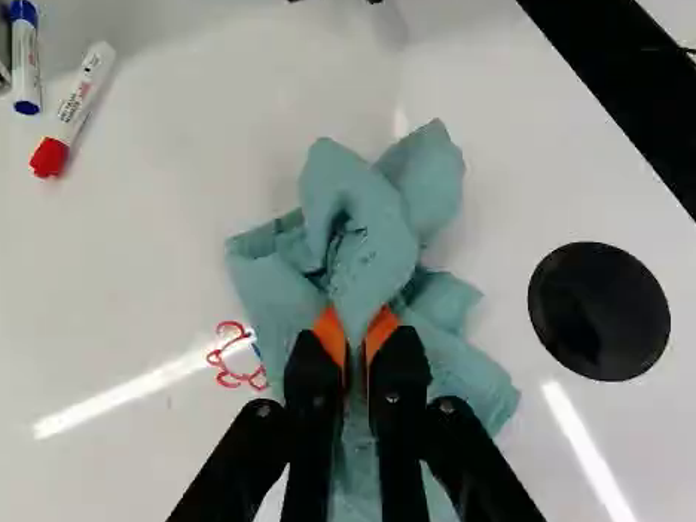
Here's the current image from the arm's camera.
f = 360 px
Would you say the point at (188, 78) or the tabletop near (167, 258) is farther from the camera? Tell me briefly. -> My answer is the point at (188, 78).
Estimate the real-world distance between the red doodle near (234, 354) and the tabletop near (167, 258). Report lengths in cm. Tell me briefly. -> It comes to 8.5 cm.
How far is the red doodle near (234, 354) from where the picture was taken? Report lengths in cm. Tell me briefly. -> I'd estimate 23.3 cm.
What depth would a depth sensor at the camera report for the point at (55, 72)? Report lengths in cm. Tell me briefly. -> It's about 30.1 cm away.
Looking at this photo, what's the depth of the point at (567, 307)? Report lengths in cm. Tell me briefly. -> Estimated at 22.8 cm.
